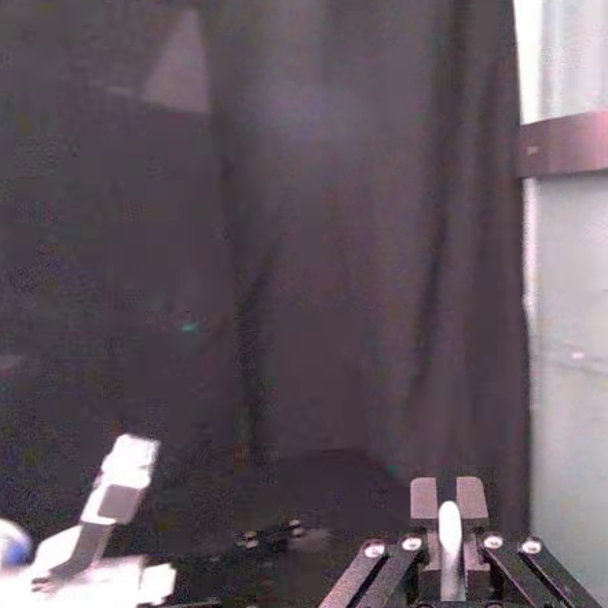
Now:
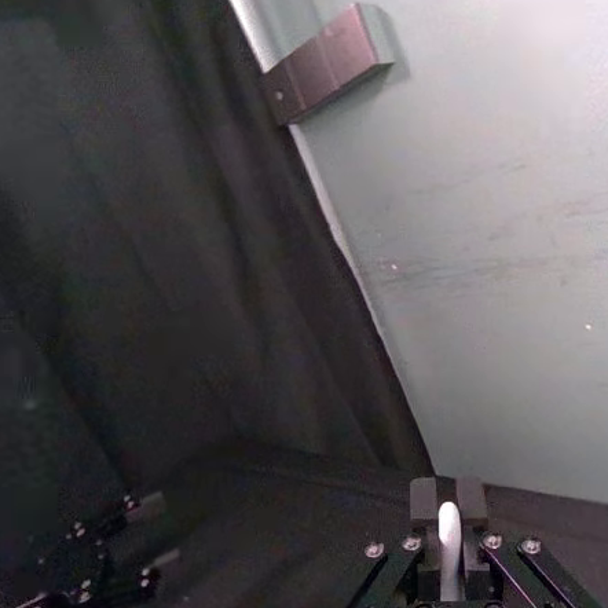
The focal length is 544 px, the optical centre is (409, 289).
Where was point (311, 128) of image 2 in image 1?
[549, 190]
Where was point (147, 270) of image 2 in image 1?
[348, 269]
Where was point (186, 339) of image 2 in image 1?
[355, 343]
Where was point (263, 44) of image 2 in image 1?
[533, 99]
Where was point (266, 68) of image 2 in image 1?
[526, 120]
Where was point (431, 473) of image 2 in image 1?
hidden
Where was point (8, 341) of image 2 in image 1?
[217, 293]
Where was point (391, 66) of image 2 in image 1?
out of view
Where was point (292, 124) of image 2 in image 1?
[530, 179]
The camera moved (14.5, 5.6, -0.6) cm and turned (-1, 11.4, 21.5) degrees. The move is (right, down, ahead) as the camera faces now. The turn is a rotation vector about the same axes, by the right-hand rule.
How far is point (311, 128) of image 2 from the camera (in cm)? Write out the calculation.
Same point in image 1: (549, 190)
Lens distortion: small
Without the rotation = (549, 190) rotated by (1, -11.4, -21.5) degrees = (394, 159)
Shift in x = 394 − 311 = 83 px
Pixels from centre = 394 − 409 = -15 px
Depth = (focal length × move right − pixels from centre × move ahead) / shift = (544 × 14.5 − (-15) × (-0.6)) / 83 = (7888 − 9) / 83 = 7879 / 83 = 94.9 cm
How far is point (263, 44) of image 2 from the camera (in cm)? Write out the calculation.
Same point in image 1: (533, 99)
Lens distortion: small
Without the rotation = (533, 99) rotated by (1, -11.4, -21.5) degrees = (347, 79)
Shift in x = 347 − 263 = 84 px
Pixels from centre = 347 − 409 = -62 px
Depth = (focal length × move right − pixels from centre × move ahead) / shift = (544 × 14.5 − (-62) × (-0.6)) / 84 = (7888 − 37.2) / 84 = 7850.8 / 84 = 93.5 cm
